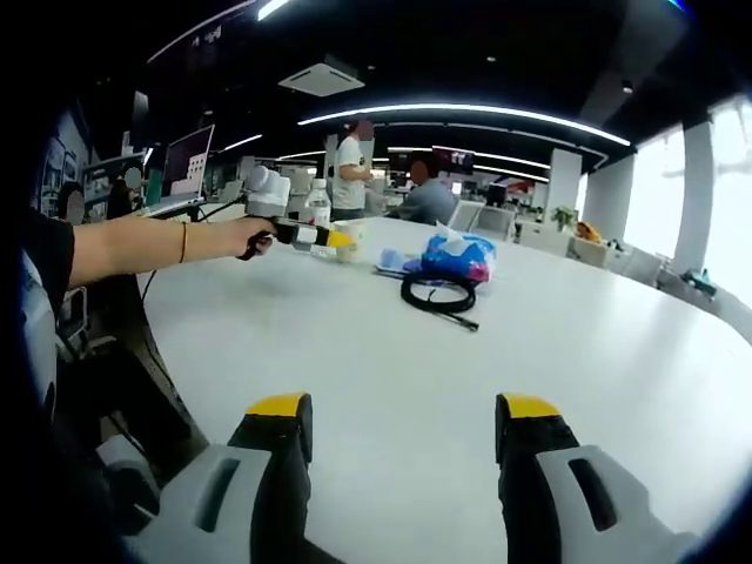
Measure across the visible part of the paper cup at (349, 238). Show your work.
Physical size ≈ 8.7 cm
Endpoints: (349, 221), (349, 262)
Apparent size = 262 - 221 = 41 px
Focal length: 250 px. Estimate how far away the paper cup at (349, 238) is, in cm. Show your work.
Depth = focal length × physical size / apparent size = 250 × 8.7 / 41 = 53.0 cm
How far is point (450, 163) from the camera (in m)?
3.17
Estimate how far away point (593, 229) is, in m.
2.43
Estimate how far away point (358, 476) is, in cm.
12.8
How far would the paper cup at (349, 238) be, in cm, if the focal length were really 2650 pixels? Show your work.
Depth = focal length × physical size / apparent size = 2650 × 8.7 / 41 = 562.3 cm
